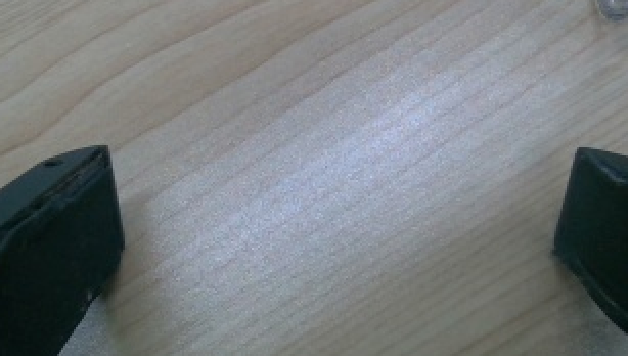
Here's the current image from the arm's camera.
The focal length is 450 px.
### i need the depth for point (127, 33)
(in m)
~0.12 metres

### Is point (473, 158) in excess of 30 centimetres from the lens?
no

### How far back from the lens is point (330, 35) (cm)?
~12 centimetres

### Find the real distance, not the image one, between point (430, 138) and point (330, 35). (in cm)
~4 centimetres

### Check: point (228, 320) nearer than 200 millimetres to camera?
yes

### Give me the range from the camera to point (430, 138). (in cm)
~11 centimetres

